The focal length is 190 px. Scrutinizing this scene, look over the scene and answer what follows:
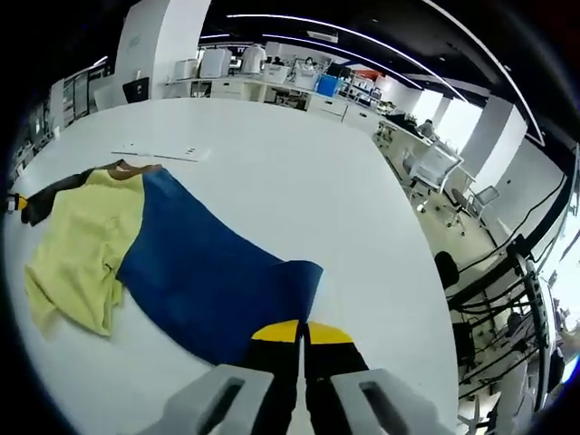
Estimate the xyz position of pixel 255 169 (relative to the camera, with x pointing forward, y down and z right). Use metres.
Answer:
(0.304, -0.104, -0.075)

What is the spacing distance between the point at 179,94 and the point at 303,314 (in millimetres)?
3212

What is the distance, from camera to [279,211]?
0.250 meters

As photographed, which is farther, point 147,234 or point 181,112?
point 181,112

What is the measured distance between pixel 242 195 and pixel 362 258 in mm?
182

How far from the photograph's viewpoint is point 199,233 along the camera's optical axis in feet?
0.638

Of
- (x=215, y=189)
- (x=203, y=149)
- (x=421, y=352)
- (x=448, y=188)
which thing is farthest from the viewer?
(x=448, y=188)

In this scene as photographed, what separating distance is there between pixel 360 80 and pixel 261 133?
5733 millimetres

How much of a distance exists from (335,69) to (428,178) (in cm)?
430.7

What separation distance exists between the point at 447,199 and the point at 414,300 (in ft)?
12.306

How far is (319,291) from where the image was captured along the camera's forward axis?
0.612 ft

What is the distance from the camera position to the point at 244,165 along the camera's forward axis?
1.011 feet

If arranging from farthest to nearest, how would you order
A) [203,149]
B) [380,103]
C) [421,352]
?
1. [380,103]
2. [203,149]
3. [421,352]

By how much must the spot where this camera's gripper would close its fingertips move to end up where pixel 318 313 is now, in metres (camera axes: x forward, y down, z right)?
(0.043, 0.023, 0.007)

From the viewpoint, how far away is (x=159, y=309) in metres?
0.127

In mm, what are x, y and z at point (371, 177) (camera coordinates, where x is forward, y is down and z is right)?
(396, -123, 161)

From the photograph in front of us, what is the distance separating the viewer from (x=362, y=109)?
66.64 inches

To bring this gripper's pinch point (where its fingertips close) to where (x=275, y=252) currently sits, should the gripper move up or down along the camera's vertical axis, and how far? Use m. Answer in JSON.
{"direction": "up", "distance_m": 0.033}

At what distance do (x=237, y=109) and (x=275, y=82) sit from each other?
1.601 metres

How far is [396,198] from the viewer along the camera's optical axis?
1.211 feet

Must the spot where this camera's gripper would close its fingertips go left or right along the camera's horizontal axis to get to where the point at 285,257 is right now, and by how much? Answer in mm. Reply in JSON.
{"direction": "left", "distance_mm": 26}

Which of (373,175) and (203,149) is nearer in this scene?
(203,149)

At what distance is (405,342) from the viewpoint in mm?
161

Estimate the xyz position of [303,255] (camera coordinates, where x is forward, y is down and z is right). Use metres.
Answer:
(0.213, 0.026, 0.004)

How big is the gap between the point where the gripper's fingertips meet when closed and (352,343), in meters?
0.049

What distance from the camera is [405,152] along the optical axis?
1801mm

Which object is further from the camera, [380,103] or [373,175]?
[380,103]
